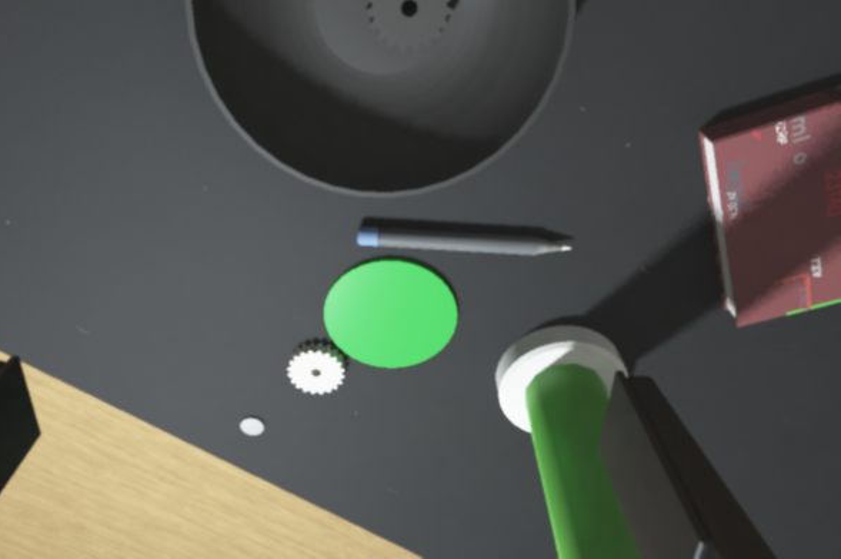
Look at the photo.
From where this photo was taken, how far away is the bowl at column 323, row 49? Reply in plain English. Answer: Roughly 338mm from the viewpoint.
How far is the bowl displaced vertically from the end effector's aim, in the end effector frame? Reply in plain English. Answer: Moving 7mm up aligns it.
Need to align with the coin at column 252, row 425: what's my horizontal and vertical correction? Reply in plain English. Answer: Adjust 96mm left and 284mm down.
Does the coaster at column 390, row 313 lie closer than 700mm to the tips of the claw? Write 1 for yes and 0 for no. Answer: 1
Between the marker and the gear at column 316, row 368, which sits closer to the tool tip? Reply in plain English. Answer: The answer is the marker.
